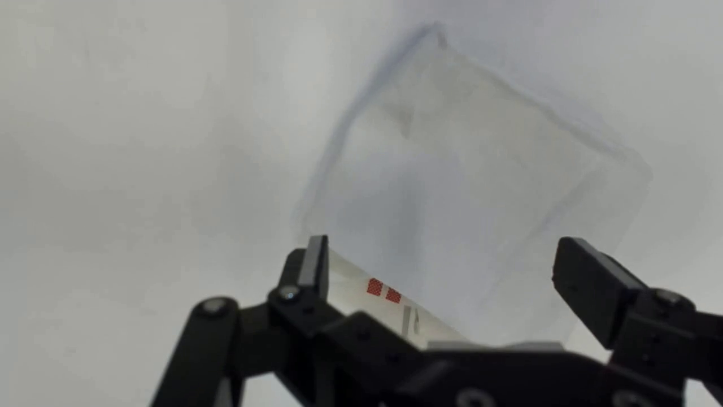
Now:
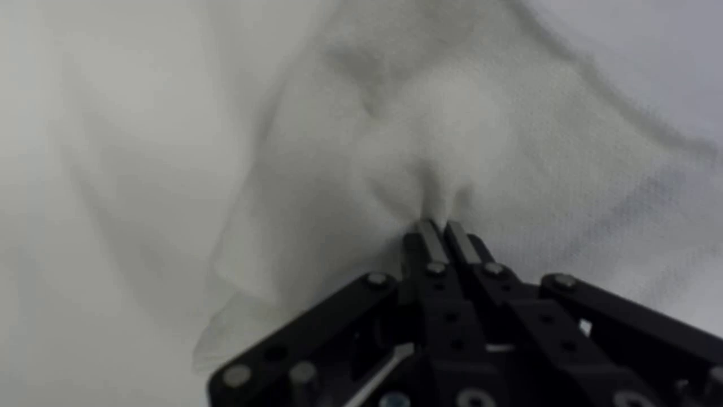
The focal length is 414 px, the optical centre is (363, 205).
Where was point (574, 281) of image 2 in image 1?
on the gripper
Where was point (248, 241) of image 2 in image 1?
out of view
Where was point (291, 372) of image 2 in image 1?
on the gripper
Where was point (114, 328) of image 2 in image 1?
out of view
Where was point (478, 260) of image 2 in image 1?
on the gripper
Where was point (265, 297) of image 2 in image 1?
out of view
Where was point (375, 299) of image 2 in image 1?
on the gripper
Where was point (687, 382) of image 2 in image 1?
on the gripper
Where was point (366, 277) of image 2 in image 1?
on the gripper
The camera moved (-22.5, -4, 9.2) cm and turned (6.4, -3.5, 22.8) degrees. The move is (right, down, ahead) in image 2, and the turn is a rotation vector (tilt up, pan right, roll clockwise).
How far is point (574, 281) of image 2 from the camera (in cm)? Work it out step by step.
In image 1: it moves with the camera, so can't triangulate
Estimated depth: about 12.2 cm
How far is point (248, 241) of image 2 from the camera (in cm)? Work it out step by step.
In image 1: out of view, so can't triangulate
Estimated depth: about 17.9 cm
